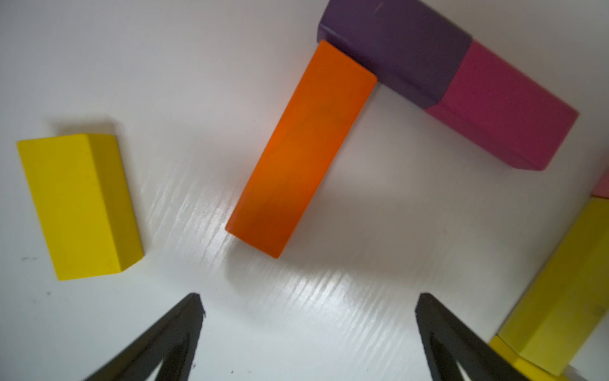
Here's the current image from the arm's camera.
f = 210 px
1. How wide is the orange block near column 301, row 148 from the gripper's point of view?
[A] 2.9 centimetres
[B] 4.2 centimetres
[A] 2.9 centimetres
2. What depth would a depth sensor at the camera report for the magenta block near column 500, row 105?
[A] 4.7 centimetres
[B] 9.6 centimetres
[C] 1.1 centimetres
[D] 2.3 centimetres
[B] 9.6 centimetres
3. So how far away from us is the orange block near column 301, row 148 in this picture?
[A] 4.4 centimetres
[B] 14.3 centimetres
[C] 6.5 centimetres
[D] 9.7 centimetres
[D] 9.7 centimetres
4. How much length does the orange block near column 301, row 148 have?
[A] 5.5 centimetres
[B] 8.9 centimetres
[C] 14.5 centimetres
[B] 8.9 centimetres
